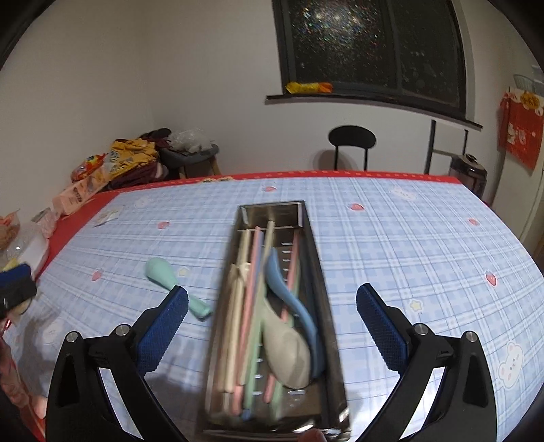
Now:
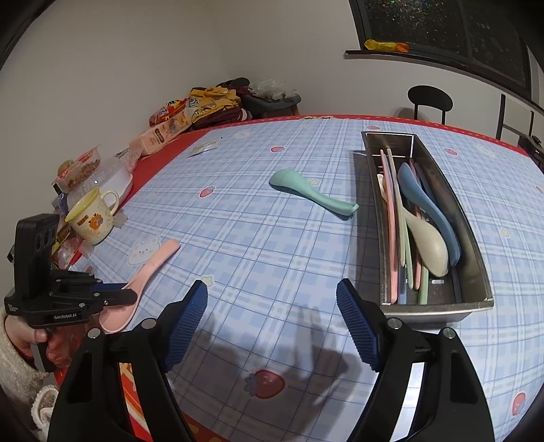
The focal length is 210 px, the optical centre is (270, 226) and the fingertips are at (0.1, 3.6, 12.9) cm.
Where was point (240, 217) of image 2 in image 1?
[116, 310]
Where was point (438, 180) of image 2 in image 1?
[314, 263]
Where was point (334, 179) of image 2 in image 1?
[203, 267]
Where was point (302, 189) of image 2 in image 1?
[166, 283]
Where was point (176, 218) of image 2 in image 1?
[73, 301]
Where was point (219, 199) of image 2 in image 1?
[104, 286]
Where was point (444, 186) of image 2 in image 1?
[317, 272]
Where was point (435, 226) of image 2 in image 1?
[298, 329]
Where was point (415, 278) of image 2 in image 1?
[265, 391]
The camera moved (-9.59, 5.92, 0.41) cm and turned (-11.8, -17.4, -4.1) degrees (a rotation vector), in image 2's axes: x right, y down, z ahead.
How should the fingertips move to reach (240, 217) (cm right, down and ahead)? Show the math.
Same point in image 1: (116, 310)
Lens distortion: too large to triangulate
Estimated depth: about 26.6 cm
Right of the camera = (x - centre x) * depth / focal length = (240 - 270) * 26.6 / 210 = -3.8 cm
Down from the camera = (y - centre y) * depth / focal length = (217 - 226) * 26.6 / 210 = -1.1 cm
Offset = (right, down, depth) - fingertips = (-3.8, -1.1, 26.6) - (0.1, 3.6, 12.9) = (-3.9, -4.7, 13.7) cm
Would the fingertips close on that exact spot? no
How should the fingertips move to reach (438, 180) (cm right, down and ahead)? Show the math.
Same point in image 1: (314, 263)
Lens distortion: too large to triangulate
Estimated depth: about 18.5 cm
Right of the camera: about 19.9 cm
Down from the camera: about -5.5 cm
Offset = (right, down, depth) - fingertips = (19.9, -5.5, 18.5) - (0.1, 3.6, 12.9) = (19.8, -9.1, 5.6) cm
Would the fingertips close on that exact spot? no
